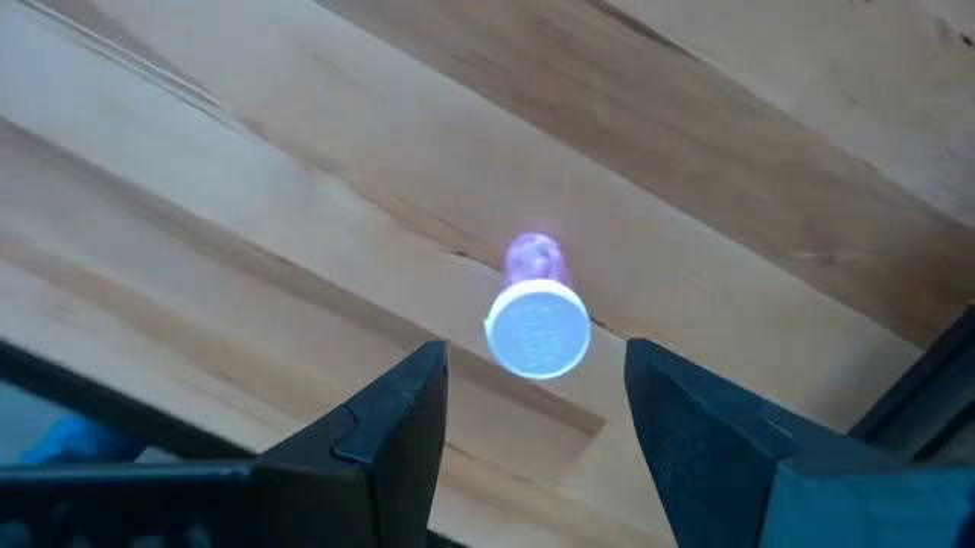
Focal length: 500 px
Input: What's the distance from my viewpoint to the pink bottle seen at (535, 314) in centimetres? Round it. Digits only.
Output: 12
